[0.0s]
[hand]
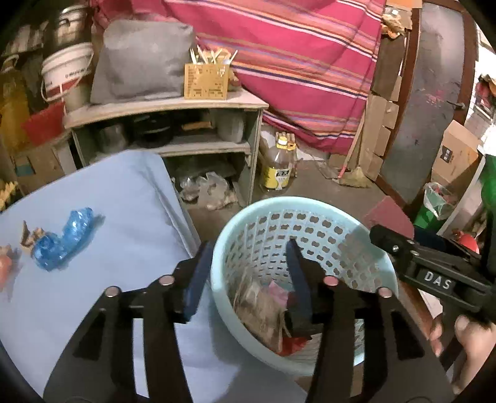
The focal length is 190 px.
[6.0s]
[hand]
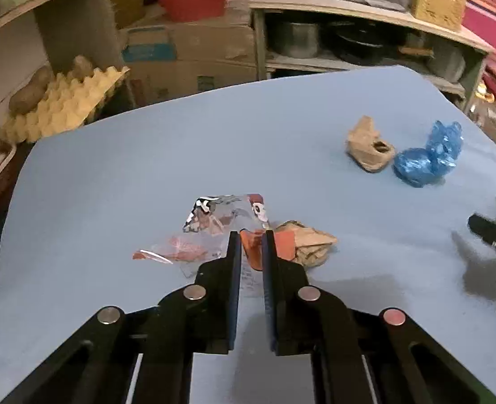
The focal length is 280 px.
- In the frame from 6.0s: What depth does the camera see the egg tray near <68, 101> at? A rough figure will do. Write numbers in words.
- Fifty-one centimetres.
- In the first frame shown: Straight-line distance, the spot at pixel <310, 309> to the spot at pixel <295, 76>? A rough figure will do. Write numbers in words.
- One hundred twelve centimetres.
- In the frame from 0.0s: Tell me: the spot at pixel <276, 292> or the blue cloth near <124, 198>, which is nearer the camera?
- The blue cloth near <124, 198>.
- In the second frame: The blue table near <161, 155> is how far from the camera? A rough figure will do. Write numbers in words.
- Thirty-one centimetres.
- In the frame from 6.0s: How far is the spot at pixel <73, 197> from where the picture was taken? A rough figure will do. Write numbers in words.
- Twenty-eight centimetres.
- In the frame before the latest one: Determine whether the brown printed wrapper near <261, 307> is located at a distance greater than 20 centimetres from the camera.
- Yes.
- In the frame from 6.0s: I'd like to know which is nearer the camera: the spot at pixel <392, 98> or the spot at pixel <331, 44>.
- The spot at pixel <392, 98>.
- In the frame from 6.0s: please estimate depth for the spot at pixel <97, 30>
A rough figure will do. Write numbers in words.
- Fifty-two centimetres.
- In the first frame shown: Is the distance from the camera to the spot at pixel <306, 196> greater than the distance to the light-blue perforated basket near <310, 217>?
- Yes.
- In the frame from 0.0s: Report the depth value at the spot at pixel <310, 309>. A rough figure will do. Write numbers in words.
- Six centimetres.
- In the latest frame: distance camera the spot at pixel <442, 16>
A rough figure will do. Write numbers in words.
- Fifty centimetres.
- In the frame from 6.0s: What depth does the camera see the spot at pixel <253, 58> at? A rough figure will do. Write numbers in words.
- Fifty-seven centimetres.
